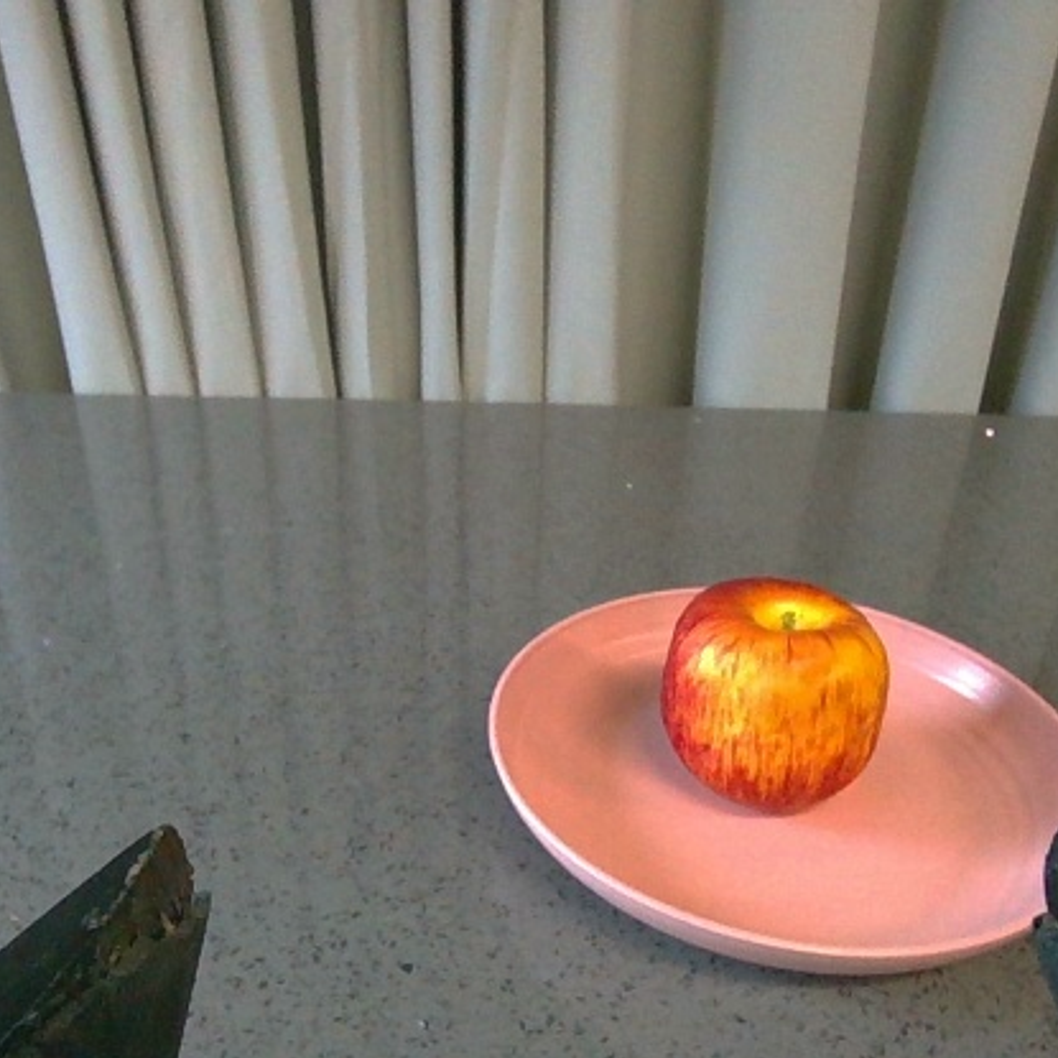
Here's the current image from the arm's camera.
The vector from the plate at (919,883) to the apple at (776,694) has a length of 7.5 cm.
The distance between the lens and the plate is 30.9 cm.
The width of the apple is 6.7 cm.
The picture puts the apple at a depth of 30.1 cm.
